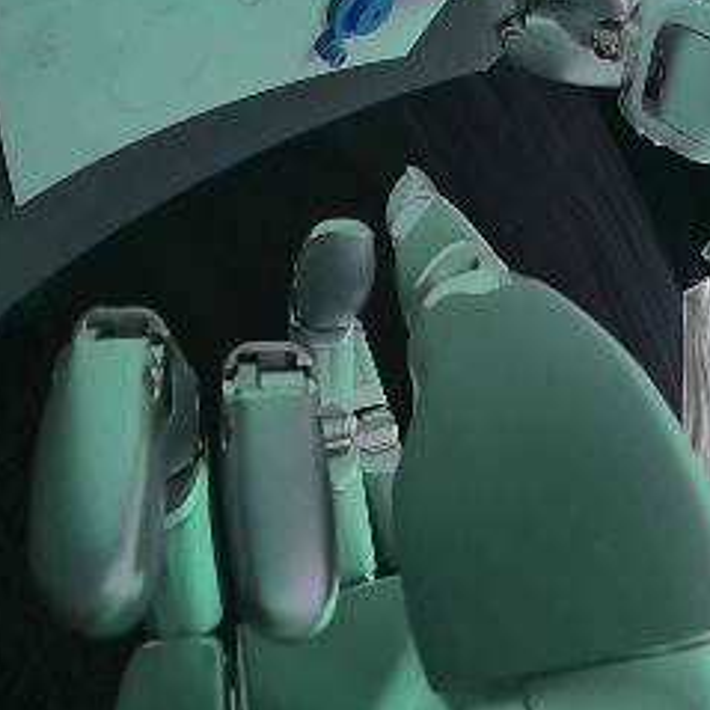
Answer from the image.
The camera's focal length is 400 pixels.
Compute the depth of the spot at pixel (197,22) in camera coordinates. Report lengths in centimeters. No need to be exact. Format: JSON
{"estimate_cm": 18}
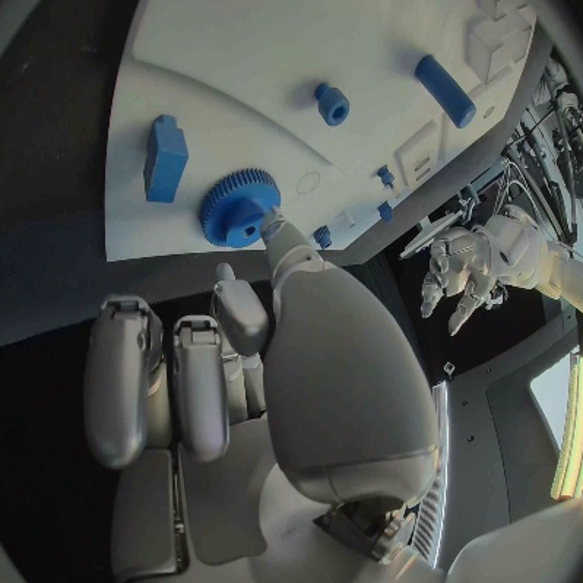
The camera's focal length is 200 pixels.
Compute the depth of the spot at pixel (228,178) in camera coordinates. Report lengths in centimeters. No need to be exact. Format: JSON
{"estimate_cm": 11}
